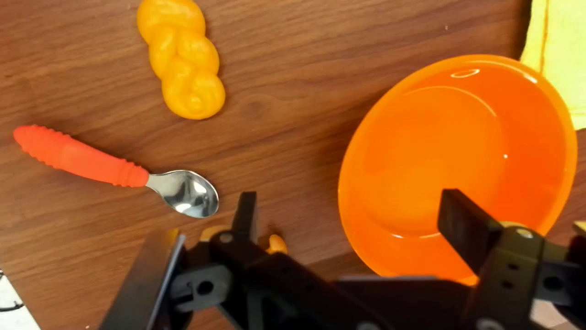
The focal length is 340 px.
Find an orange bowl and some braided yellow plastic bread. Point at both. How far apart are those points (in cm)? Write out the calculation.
Orange bowl: at (467, 129), depth: about 25.4 cm
Braided yellow plastic bread: at (184, 58), depth: about 19.7 cm
Offset across the image: about 19.9 cm
Depth offset = 25.4 - 19.7 = 5.7 cm
Total distance = sqrt(offset across the image^2 + depth offset^2) = sqrt(19.9^2 + 5.7^2) = 20.7 cm
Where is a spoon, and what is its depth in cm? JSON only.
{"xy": [184, 188], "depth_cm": 23.5}
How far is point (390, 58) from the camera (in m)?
0.233
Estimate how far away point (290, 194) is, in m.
0.254
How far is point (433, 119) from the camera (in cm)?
24.9
